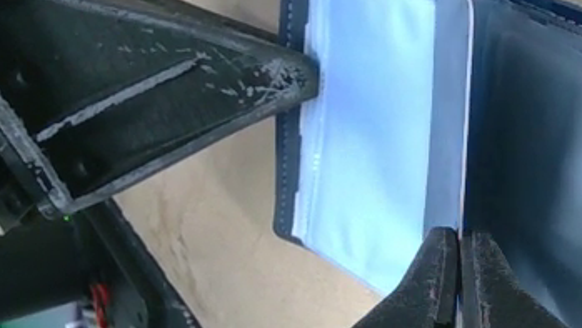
(1) Checking: how far is the surface at (371,59) from my camera right now? A rough figure will do.
Solution: roughly 0.20 m
(2) If you stretched a string from the surface at (371,59) straight to the surface at (267,225), how long would it be? A rough figure will do.
Solution: roughly 0.12 m
(3) Depth reading at the surface at (210,4)? A rough figure will do.
Solution: roughly 0.30 m
(4) Work out how far the surface at (561,35) is from the camera's viewpoint. A rough figure will do.
Solution: roughly 0.14 m
(5) Which is the closer of the two, the surface at (306,327) or the surface at (497,79)?
Solution: the surface at (497,79)
(6) Say which is nearer to the lens: the surface at (267,225) or the surface at (174,142).
Solution: the surface at (174,142)
